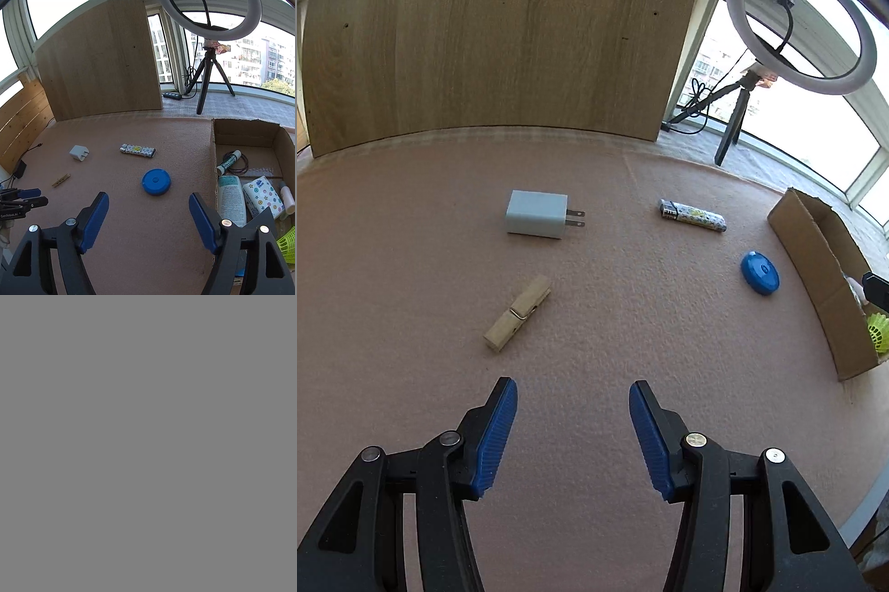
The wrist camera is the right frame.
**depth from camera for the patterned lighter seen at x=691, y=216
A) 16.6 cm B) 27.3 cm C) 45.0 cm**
B

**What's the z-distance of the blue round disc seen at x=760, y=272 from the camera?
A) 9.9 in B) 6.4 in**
A

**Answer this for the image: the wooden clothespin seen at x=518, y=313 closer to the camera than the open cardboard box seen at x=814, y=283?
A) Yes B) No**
A

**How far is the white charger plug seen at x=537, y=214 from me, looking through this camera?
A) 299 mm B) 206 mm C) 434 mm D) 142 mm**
B

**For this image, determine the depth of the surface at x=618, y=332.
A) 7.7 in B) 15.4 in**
A

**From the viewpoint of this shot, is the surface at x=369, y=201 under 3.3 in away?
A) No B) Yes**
A

